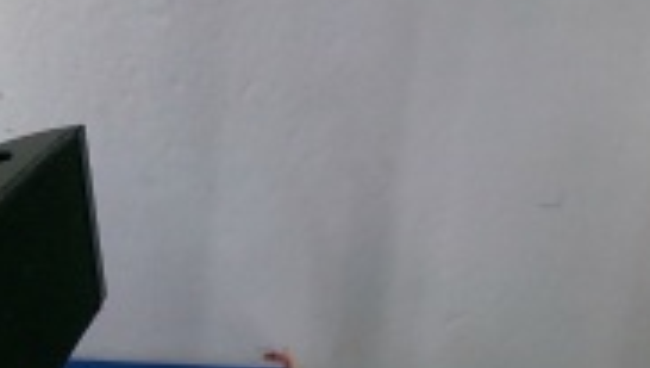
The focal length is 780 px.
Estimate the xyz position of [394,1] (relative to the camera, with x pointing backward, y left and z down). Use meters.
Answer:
(-0.228, -0.021, -0.054)

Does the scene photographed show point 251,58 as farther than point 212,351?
No

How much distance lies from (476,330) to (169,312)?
9.9 cm

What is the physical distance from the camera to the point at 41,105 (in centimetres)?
24.0

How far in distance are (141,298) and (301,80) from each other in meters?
0.088

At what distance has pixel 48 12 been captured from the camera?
0.764 feet

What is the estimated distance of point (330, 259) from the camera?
249 millimetres

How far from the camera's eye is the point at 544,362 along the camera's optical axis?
255mm

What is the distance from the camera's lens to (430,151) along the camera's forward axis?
0.239 m

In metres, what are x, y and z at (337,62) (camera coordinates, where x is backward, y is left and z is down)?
(-0.233, -0.004, -0.037)

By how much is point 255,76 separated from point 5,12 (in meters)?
0.076

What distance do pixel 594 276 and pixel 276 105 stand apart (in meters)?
0.116

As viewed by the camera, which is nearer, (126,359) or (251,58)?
(251,58)

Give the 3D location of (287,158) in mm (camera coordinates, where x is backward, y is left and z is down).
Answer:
(-241, 11, -8)

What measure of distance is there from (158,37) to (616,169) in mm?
146

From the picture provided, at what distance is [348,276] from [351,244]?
11 mm

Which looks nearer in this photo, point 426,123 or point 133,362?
point 426,123

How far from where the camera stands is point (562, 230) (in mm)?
244

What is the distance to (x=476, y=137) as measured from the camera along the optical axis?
237 millimetres

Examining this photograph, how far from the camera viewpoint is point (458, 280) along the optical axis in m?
0.249

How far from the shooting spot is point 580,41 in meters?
0.228
